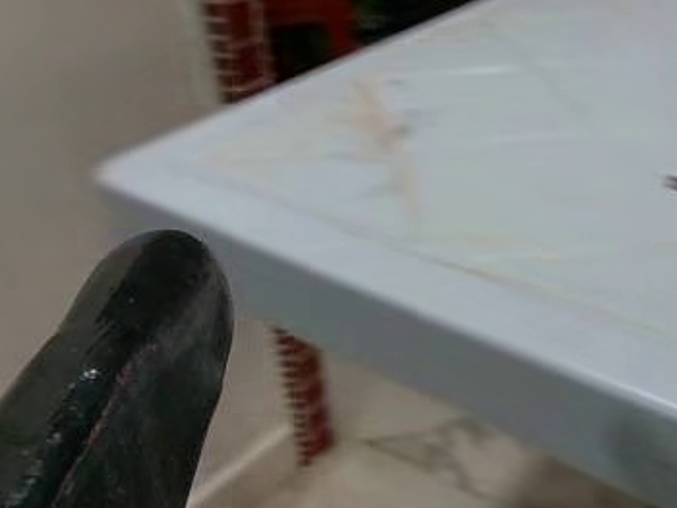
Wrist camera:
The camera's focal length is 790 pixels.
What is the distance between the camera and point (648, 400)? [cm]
22.6 centimeters.
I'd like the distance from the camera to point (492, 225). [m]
0.323 meters.
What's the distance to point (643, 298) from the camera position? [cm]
26.7 centimeters.
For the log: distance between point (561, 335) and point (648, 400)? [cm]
3.9 centimeters.
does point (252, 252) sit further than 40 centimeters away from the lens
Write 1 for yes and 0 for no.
0
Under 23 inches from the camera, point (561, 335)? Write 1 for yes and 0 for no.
1
